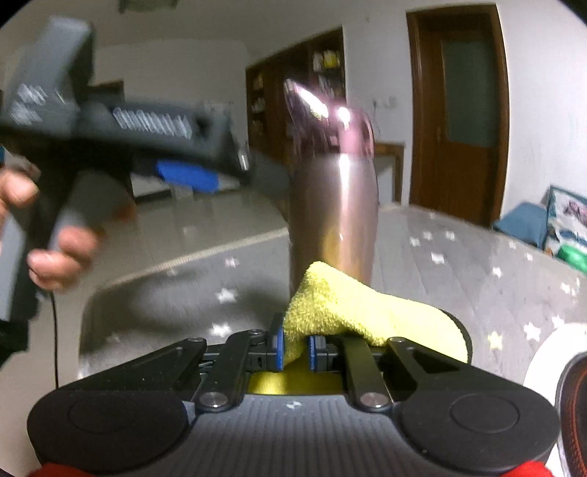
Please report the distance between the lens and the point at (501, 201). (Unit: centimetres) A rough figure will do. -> About 154 cm from the camera.
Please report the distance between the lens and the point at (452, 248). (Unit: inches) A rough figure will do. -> It's 14 in away.
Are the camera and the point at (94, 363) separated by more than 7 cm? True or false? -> True
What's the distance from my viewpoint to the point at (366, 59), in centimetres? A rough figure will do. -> Depth: 205 cm.
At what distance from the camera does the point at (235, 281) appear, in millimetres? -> Its depth is about 307 mm.
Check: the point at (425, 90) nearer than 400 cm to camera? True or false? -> True
